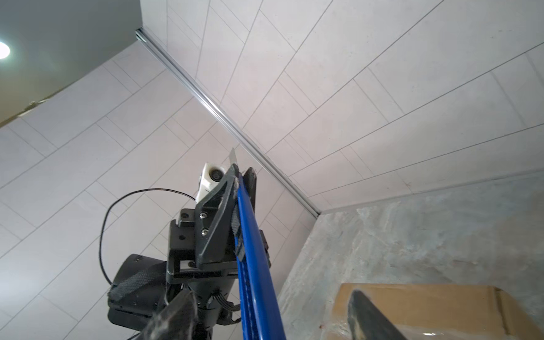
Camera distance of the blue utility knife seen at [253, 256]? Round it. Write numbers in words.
twelve centimetres
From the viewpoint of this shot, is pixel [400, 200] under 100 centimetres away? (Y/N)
Y
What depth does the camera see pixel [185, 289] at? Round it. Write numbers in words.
twenty-three centimetres
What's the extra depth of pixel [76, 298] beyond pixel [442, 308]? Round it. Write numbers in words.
thirty-four centimetres
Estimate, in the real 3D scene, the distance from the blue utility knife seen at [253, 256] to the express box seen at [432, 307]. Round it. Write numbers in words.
twenty-one centimetres
